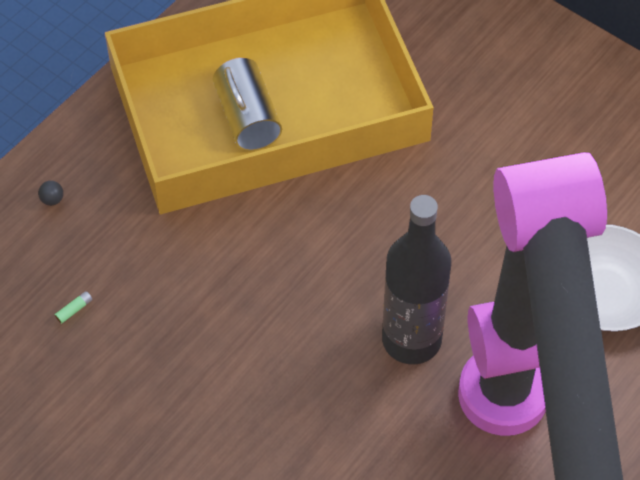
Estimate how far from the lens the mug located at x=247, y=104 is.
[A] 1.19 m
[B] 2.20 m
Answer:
[B]
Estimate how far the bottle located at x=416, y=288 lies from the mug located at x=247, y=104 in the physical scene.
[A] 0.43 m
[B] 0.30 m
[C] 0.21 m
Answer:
[A]
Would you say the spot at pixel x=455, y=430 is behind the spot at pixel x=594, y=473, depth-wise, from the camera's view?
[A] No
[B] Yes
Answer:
[B]
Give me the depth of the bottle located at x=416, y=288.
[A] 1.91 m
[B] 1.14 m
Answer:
[A]
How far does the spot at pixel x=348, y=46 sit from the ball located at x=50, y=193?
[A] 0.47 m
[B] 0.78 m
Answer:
[A]
